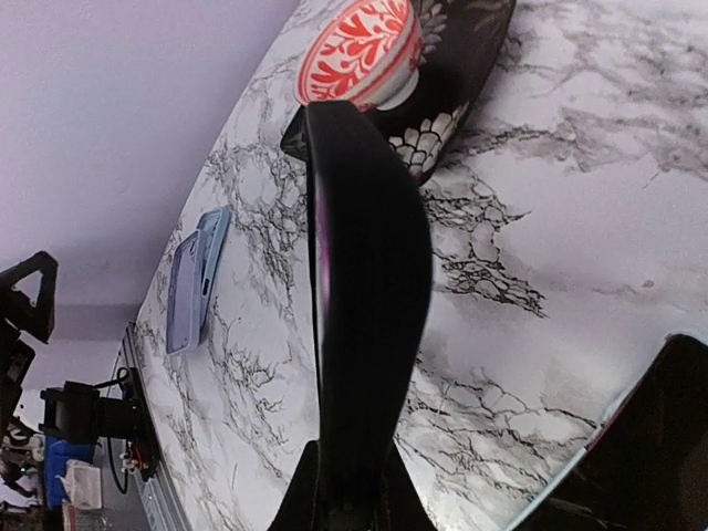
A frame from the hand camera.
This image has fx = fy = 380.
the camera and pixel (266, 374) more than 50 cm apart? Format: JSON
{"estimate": false}

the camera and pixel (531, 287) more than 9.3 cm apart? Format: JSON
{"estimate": true}

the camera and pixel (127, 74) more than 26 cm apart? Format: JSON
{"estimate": true}

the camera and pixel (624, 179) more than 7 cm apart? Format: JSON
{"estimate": true}

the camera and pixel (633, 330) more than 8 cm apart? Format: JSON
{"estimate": true}

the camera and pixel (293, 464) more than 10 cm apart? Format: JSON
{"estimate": true}

